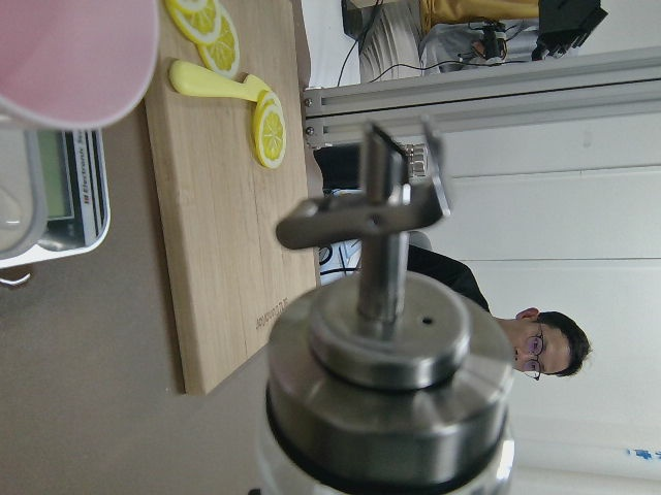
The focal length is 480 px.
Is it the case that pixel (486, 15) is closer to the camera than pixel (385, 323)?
no

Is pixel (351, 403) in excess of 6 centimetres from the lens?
yes

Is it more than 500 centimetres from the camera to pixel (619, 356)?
no

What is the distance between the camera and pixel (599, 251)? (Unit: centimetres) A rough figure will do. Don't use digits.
two hundred twenty-six centimetres

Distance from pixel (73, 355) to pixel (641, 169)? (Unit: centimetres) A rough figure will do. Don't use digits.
two hundred forty-six centimetres

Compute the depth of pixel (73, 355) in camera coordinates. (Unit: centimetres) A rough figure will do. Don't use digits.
twenty-six centimetres

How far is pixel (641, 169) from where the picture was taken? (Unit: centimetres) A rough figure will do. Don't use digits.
two hundred fourteen centimetres

